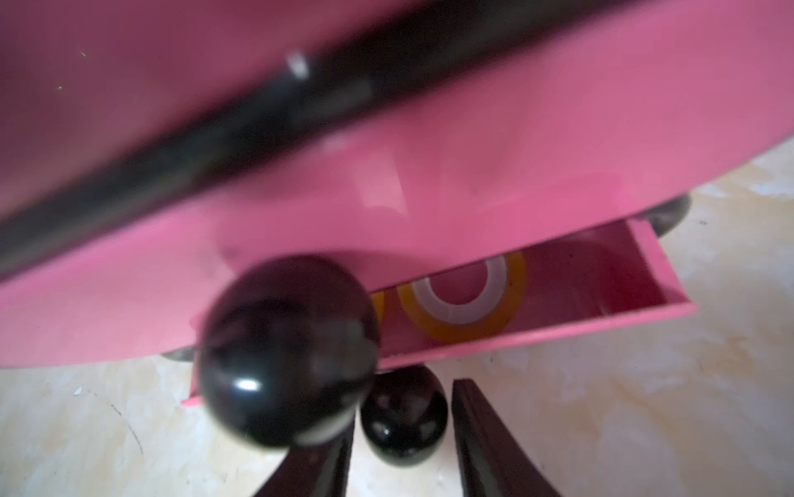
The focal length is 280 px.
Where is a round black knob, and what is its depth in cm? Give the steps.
Pixel: (403, 406)
Edge pixels: (362, 428), (447, 405)
Apparent size = sqrt((447 - 362)**2 + (428 - 405)**2) = 88 px
Real size ~ 2.6 cm
Distance = focal length * real size / apparent size = 280 * 2.6 / 88 = 8.3 cm
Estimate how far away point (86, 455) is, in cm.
18.1
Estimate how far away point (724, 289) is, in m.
0.107
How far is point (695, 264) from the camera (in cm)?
11.3
